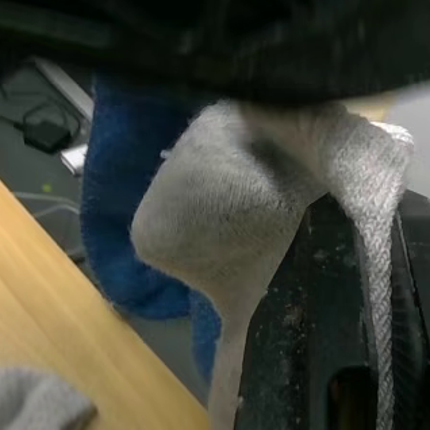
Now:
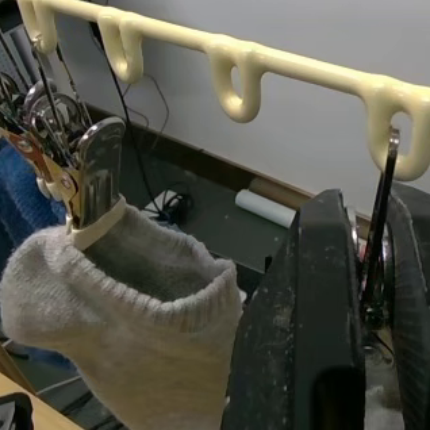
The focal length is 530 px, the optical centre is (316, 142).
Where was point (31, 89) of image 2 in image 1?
moved
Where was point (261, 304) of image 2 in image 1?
on the gripper
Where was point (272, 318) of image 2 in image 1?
on the gripper
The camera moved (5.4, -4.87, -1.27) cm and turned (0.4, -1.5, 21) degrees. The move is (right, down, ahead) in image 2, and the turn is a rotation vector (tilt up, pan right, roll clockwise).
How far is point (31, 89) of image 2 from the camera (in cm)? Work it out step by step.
Same point in image 1: it moved, so can't triangulate
Depth ≈ 17.9 cm
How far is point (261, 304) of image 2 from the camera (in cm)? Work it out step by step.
Same point in image 1: it moves with the camera, so can't triangulate
Depth ≈ 7.0 cm
